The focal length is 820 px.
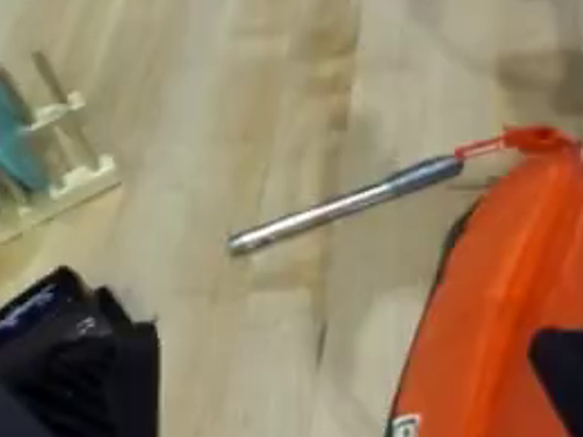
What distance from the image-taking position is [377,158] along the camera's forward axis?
0.52 m

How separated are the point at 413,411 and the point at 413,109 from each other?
227 millimetres

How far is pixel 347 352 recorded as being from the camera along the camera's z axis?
0.45m

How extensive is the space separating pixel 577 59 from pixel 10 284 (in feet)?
1.23

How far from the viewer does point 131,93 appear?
580 millimetres

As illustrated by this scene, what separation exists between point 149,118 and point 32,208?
0.10 m

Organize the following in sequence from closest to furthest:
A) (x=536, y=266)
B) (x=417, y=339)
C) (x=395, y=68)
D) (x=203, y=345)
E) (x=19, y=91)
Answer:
(x=536, y=266), (x=417, y=339), (x=203, y=345), (x=395, y=68), (x=19, y=91)

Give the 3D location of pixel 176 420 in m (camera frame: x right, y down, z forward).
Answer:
(-0.062, 0.109, 0.432)

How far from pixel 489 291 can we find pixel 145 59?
342 millimetres

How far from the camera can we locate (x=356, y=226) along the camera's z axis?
491mm

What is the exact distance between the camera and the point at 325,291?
0.47 m

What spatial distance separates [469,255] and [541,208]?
4.0 cm

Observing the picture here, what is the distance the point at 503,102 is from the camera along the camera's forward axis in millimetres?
530

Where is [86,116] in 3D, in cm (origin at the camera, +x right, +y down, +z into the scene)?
(-14.5, -7.3, 57.3)

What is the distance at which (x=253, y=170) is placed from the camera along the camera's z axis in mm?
526

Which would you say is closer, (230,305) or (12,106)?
(230,305)

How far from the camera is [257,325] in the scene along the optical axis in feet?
1.51

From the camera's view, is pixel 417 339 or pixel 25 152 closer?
pixel 417 339

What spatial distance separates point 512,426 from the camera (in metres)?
0.33

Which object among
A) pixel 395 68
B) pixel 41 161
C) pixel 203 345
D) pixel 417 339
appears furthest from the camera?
pixel 395 68

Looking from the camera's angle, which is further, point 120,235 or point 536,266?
point 120,235

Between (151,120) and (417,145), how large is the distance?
0.581 ft

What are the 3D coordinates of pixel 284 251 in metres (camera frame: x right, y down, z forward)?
(-0.005, 0.019, 0.487)
